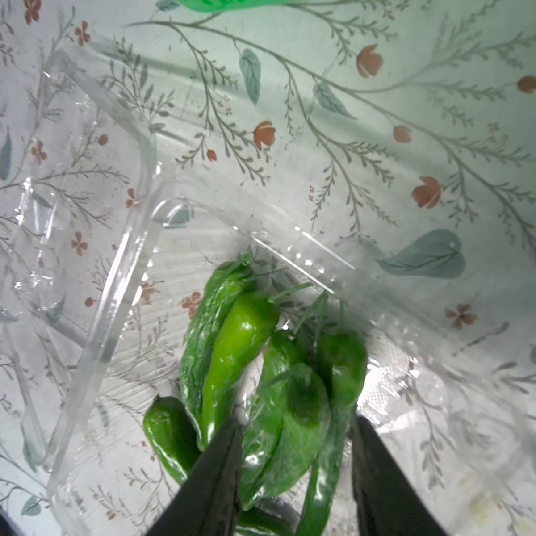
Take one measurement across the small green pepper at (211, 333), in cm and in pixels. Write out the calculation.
Physical span ≈ 8.2 cm
Opposite edges: (186, 407), (237, 261)
Span in pixels = √((237 − 186)² + (407 − 261)²) = 155 px
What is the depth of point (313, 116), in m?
0.135
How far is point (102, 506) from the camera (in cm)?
22.0
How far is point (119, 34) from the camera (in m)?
0.164
